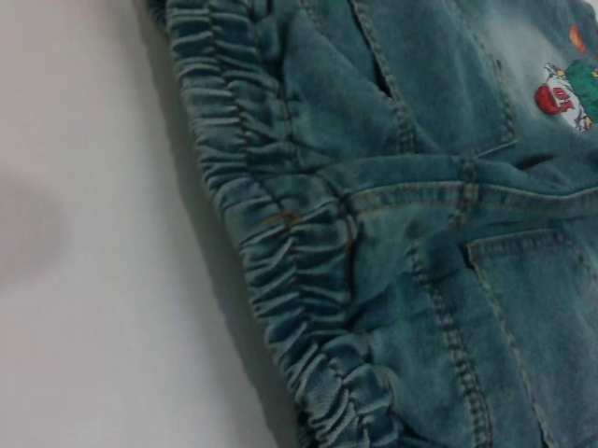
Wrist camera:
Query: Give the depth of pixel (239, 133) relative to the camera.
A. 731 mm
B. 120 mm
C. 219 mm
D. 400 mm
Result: C. 219 mm
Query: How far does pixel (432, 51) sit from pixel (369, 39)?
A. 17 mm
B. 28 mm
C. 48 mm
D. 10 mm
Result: C. 48 mm
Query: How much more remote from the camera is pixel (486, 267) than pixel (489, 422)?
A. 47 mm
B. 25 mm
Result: A. 47 mm
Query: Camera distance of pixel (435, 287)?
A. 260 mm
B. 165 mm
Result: A. 260 mm
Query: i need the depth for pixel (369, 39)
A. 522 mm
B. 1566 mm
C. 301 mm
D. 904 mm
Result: C. 301 mm
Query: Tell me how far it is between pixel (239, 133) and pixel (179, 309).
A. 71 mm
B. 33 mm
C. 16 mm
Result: A. 71 mm
